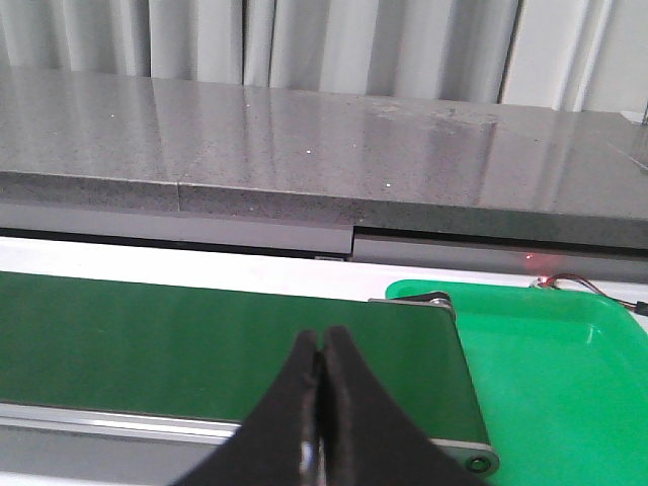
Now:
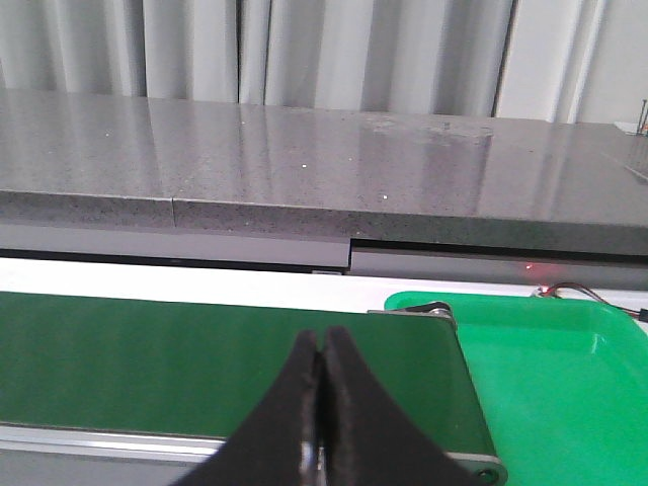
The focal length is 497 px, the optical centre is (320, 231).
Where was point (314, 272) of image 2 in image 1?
[316, 258]
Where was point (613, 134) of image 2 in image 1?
[618, 123]
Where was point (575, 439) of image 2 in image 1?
[568, 428]
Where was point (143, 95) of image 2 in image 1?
[147, 75]
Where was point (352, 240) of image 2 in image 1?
[355, 227]
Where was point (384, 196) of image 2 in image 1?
[387, 184]
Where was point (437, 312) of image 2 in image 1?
[437, 302]
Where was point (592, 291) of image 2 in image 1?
[591, 282]
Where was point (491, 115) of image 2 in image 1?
[497, 101]
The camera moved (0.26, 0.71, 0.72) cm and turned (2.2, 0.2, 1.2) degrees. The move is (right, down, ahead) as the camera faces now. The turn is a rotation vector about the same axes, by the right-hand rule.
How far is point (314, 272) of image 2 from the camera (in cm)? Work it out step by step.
In image 1: (316, 258)
Lens distortion: small
Without the rotation = (316, 258) rotated by (-2.2, -0.2, -1.2) degrees = (315, 277)
Parallax in y = 277 - 272 = 5 px, too small to triangulate
Depth ≈ 65.5 cm
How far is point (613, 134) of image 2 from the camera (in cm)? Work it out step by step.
In image 1: (618, 123)
Lens distortion: small
Without the rotation = (618, 123) rotated by (-2.2, -0.2, -1.2) degrees = (611, 137)
Parallax in y = 137 - 134 = 3 px, too small to triangulate
Depth ≈ 107.5 cm
